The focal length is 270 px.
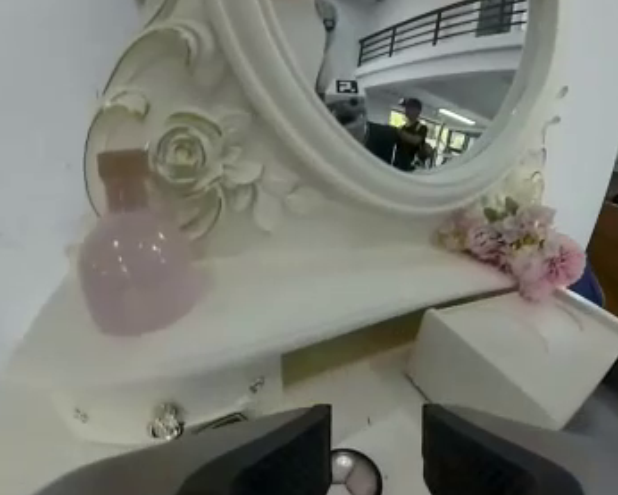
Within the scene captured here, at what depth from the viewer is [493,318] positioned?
218 mm

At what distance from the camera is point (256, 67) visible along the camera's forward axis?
0.681ft

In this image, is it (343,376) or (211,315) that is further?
(343,376)

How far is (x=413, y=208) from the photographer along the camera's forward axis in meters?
0.306

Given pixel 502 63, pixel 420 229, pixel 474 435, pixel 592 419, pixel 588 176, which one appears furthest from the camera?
pixel 502 63

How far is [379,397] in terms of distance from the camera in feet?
0.716

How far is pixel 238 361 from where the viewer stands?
15.6 centimetres

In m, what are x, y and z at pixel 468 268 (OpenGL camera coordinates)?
(0.193, -0.023, -0.289)

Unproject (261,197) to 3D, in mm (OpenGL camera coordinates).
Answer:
(-45, 47, -261)

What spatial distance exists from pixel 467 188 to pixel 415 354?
238 mm

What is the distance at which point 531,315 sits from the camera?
227 millimetres

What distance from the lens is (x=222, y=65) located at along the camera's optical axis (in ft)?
0.669

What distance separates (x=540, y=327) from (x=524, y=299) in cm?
6.0

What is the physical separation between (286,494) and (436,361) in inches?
7.12

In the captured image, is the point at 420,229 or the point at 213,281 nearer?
the point at 213,281

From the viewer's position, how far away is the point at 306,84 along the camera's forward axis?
8.76 inches

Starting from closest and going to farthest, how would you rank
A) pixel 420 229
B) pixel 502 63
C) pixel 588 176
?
pixel 420 229, pixel 588 176, pixel 502 63

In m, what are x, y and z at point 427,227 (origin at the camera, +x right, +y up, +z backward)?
(0.159, 0.030, -0.342)

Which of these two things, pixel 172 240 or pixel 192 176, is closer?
pixel 172 240

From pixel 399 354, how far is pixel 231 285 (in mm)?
189

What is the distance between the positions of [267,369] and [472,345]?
156 millimetres

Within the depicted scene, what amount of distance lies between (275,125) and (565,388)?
1.056 ft

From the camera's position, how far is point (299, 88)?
0.728ft
